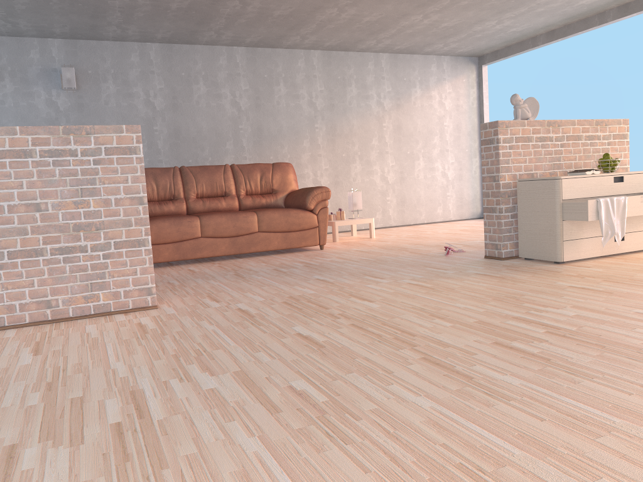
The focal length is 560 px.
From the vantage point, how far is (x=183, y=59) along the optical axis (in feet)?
22.1

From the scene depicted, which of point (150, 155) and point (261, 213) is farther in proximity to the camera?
point (150, 155)

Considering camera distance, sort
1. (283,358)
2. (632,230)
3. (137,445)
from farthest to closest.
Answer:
1. (632,230)
2. (283,358)
3. (137,445)

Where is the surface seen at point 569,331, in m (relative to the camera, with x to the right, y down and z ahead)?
(1.00, 0.37, 2.24)

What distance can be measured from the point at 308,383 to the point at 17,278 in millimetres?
1933

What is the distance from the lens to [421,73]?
8112 millimetres

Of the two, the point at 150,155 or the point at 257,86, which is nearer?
the point at 150,155

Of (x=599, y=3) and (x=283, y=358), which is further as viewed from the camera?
(x=599, y=3)

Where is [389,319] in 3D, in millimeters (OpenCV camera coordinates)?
(323, 371, 2641)

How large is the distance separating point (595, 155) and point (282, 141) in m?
3.94

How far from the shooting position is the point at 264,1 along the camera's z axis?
17.7 feet

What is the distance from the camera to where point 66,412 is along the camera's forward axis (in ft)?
5.64

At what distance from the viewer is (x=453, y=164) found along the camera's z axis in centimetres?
845

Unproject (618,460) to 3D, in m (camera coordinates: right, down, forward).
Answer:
(0.66, 0.48, 1.23)

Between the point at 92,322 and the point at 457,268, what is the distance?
7.98ft

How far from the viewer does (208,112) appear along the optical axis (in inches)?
272

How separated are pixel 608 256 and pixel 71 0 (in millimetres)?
5044

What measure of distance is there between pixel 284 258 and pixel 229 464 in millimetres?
3951

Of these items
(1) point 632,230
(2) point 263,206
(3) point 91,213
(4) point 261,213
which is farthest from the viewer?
(2) point 263,206

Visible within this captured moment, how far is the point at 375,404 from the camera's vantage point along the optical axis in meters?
1.63

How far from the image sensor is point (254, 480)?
1.24 metres

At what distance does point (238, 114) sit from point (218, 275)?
3247 millimetres

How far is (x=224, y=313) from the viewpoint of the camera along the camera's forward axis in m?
2.99
